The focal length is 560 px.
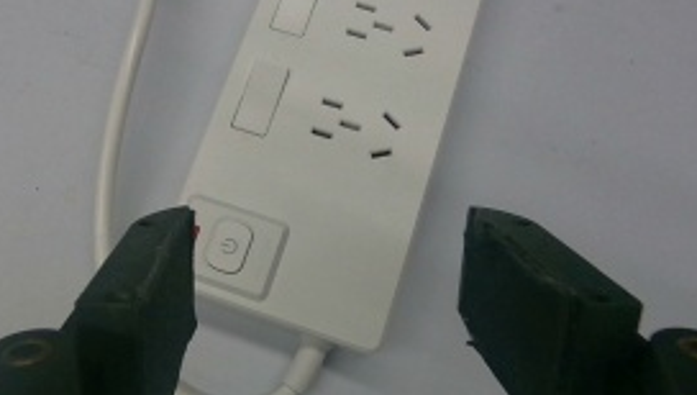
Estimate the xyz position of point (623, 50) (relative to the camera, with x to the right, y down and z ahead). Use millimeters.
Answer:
(117, -63, 259)

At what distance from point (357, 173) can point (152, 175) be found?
0.09m

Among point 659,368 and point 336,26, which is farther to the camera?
point 336,26

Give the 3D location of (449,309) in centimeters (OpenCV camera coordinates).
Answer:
(3.8, 4.3, 22.1)

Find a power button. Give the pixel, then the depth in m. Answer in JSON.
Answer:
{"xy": [231, 247], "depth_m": 0.191}

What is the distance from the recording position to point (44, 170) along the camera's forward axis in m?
0.22

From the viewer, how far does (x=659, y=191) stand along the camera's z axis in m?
0.24

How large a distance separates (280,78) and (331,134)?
0.03 m

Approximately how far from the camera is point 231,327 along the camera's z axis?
210mm

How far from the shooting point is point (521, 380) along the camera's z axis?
0.09 m

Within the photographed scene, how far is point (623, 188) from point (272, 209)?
0.14 metres

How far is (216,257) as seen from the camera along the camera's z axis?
190 mm

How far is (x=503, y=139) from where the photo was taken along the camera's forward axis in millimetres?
242

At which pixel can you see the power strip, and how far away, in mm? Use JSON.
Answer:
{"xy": [352, 73], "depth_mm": 215}

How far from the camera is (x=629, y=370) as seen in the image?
7.4 centimetres

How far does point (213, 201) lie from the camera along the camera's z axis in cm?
19.6

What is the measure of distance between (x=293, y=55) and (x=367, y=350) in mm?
113

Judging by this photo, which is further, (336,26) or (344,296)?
(336,26)

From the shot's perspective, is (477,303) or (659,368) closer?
(659,368)
